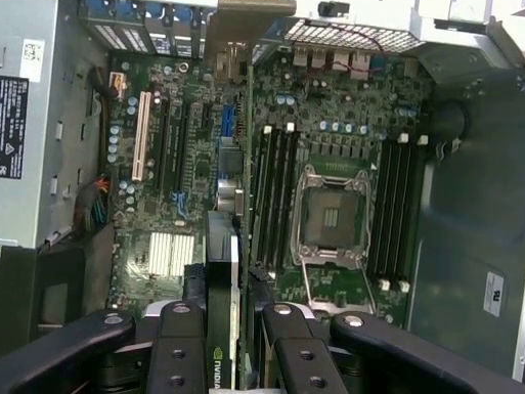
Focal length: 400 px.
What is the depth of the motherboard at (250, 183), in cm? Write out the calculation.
Actual span ~ 30.6 cm
Edges: (111, 178), (416, 189)
Apparent span = sqrt((416 - 111)**2 + (189 - 178)**2) = 305 px
Distance = focal length * actual span / apparent span = 400 * 30.6 / 305 = 40.1 cm
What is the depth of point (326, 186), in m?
0.406
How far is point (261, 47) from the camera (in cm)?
32.0
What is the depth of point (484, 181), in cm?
32.2
